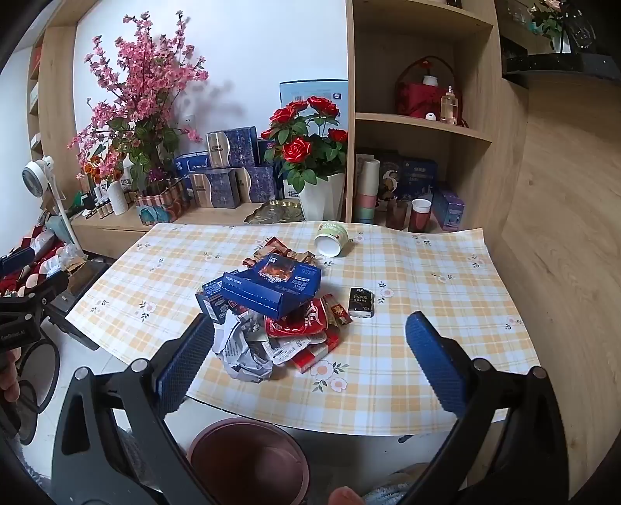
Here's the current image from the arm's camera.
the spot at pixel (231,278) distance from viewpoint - 14.4 in
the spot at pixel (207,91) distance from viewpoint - 34.7 in
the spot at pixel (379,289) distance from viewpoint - 20.5 in
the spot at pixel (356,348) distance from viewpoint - 15.7 in
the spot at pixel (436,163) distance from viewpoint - 32.3 in
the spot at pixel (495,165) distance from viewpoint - 20.2 in
